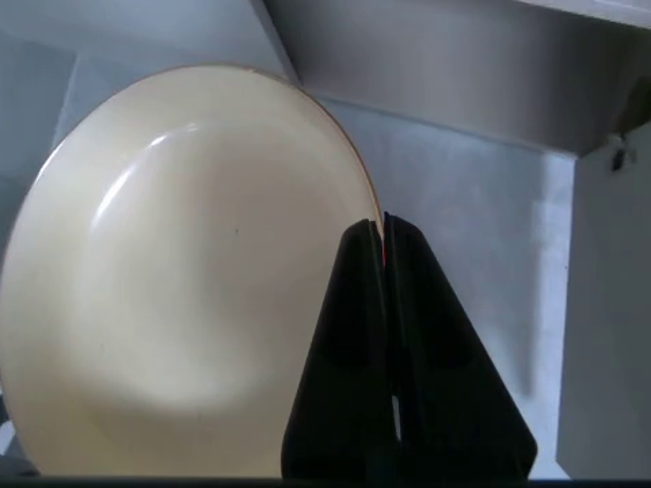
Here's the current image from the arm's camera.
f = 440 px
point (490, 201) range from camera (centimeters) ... 72.4
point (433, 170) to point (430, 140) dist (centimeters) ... 4.9
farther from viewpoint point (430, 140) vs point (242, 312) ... point (430, 140)
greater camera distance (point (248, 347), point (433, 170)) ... point (433, 170)
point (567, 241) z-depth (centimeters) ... 70.7
